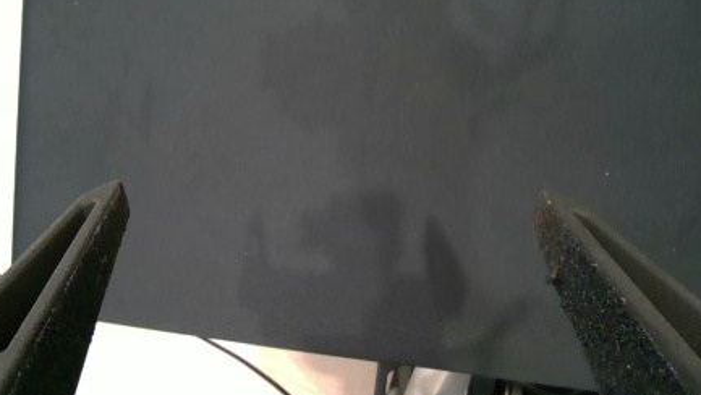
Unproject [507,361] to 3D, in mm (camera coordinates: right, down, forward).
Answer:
(93, 99, 325)

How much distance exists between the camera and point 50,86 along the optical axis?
0.324 m

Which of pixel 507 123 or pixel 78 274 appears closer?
pixel 78 274

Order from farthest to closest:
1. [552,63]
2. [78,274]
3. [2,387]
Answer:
[552,63], [78,274], [2,387]

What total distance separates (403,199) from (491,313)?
0.086m

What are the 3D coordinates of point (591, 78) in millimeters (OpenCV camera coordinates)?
(135, -67, 317)

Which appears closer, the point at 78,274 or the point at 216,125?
the point at 78,274

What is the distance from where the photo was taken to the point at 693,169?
318 mm

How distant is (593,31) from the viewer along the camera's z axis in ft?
1.036

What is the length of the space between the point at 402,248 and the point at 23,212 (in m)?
0.252

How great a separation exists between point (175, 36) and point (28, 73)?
0.104 meters

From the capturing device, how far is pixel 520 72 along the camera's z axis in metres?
0.318

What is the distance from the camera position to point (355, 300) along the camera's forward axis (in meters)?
0.327

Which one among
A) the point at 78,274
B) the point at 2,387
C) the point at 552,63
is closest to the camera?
the point at 2,387

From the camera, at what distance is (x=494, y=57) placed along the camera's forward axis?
318 mm

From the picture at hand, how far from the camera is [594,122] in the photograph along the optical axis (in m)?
0.318

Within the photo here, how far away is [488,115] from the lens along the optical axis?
0.319m

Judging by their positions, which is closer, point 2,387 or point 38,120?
point 2,387

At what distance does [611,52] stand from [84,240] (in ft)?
1.012

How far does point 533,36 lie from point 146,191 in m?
0.250

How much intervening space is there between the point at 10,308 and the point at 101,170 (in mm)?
272

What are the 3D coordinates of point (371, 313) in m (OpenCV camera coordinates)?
(0.012, 0.072, 0.327)

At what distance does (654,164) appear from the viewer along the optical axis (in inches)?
12.53
